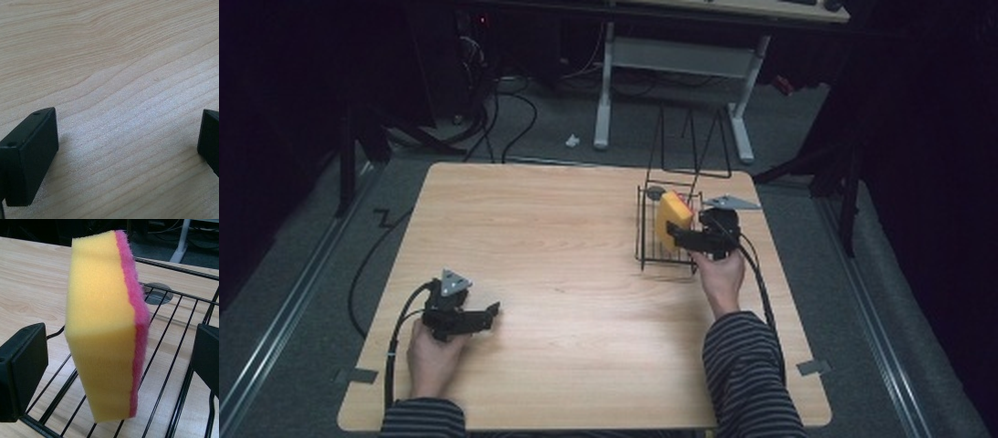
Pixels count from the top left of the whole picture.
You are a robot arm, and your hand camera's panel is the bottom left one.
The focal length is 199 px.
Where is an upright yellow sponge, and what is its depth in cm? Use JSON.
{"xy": [107, 324], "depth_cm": 6.7}
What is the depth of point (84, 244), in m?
0.102
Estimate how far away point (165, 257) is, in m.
1.438
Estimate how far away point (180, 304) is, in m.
0.269
